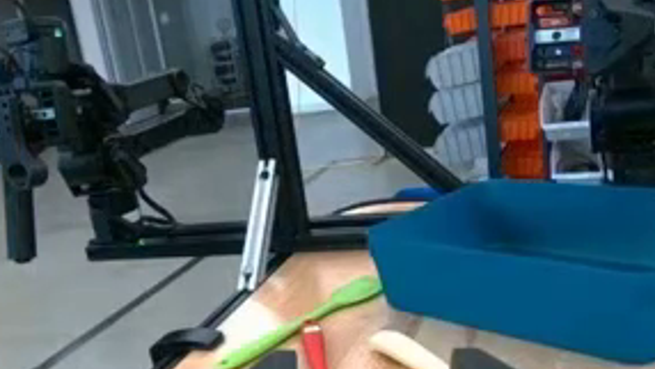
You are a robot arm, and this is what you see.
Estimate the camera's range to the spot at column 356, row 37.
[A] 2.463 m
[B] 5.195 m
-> [B]
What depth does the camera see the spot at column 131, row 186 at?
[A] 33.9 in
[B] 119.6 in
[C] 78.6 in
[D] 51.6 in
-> [A]
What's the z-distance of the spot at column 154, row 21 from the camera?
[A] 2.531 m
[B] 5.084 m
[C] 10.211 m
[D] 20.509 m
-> [B]
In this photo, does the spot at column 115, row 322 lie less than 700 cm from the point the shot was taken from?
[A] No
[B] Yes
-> [B]
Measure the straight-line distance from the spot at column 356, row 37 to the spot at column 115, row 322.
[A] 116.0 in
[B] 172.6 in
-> [A]
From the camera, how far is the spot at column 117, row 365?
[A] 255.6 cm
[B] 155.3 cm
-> [A]
